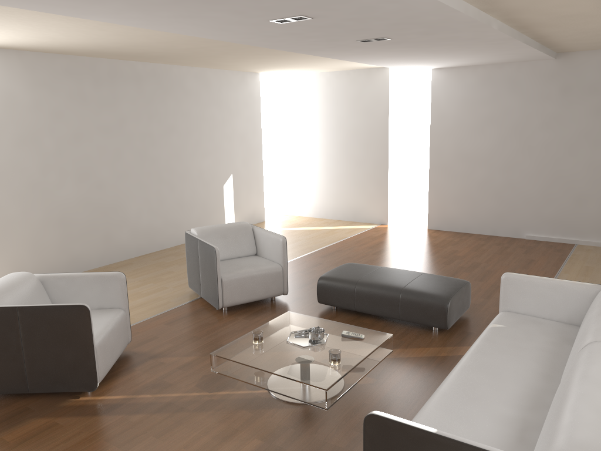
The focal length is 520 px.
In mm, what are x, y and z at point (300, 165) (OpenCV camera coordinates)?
(-5, -1116, 9655)

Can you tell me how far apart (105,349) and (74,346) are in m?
0.27

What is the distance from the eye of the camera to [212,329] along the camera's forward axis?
181 inches

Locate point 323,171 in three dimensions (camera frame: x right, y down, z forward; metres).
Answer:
(0.42, -0.98, 9.39)

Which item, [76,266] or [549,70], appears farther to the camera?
[549,70]

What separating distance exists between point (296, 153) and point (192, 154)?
243 centimetres

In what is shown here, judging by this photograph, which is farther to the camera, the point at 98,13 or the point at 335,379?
the point at 98,13

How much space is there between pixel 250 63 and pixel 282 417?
5.45 m

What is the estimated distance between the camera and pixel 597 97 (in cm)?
683

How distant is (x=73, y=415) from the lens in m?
3.28

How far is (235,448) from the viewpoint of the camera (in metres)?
2.91

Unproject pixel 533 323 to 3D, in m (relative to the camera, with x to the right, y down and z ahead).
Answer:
(1.61, 0.68, 3.60)

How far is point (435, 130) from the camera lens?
26.6 feet

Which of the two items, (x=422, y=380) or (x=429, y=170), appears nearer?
(x=422, y=380)

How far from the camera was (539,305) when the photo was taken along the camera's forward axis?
3703mm

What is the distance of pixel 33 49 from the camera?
18.1 feet

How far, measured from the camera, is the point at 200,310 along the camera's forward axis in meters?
5.04

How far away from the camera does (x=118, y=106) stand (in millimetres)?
6674

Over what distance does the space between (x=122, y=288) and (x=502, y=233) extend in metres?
5.82

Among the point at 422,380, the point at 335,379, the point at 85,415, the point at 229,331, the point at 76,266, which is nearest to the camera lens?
the point at 335,379

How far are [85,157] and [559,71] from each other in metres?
6.28

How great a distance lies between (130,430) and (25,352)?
36.3 inches

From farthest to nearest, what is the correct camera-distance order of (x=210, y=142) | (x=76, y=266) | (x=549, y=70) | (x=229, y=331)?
(x=210, y=142) > (x=549, y=70) > (x=76, y=266) > (x=229, y=331)
